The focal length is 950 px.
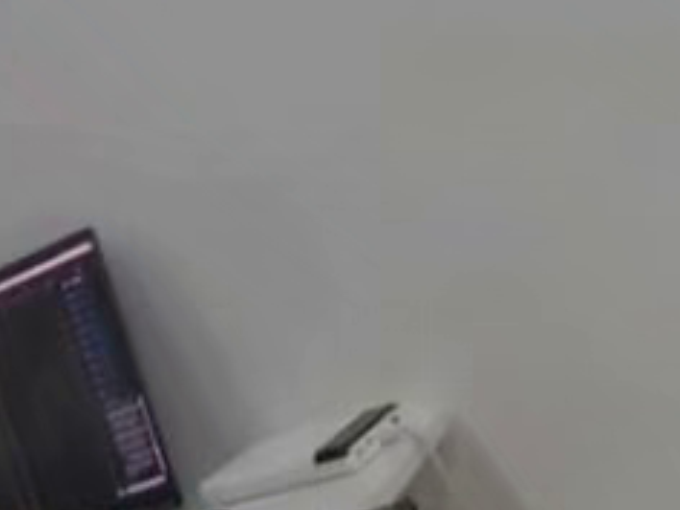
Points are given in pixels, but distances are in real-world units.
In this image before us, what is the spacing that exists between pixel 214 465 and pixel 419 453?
24.4 cm

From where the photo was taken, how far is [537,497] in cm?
76.3

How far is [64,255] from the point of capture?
2.886 ft

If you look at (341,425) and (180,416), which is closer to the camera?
(341,425)

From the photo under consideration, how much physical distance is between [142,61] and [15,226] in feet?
0.671

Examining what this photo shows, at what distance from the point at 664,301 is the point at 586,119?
147mm

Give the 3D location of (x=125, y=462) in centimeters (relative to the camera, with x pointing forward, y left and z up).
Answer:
(87.6, 17.8, -18.0)

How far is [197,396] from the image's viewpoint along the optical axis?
0.887m

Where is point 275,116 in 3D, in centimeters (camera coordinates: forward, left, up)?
(79.2, 4.7, 10.9)

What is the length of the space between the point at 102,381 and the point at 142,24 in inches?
11.88

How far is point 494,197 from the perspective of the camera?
2.374 feet

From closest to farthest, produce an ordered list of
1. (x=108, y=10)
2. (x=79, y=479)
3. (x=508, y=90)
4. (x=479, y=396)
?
(x=508, y=90) → (x=479, y=396) → (x=108, y=10) → (x=79, y=479)

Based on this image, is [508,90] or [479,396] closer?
[508,90]

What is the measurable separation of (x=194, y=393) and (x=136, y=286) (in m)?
0.105

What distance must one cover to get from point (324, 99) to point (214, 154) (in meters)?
0.111

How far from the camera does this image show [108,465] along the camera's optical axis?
0.884 meters

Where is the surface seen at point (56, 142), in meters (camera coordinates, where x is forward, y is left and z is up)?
(0.890, 0.233, 0.094)

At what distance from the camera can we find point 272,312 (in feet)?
2.737

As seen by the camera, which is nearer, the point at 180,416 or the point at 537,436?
the point at 537,436

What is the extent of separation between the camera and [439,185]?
742 millimetres

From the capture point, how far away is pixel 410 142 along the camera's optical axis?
0.745 m

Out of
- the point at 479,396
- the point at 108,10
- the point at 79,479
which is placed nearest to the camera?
the point at 479,396

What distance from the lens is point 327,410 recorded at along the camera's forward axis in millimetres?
833
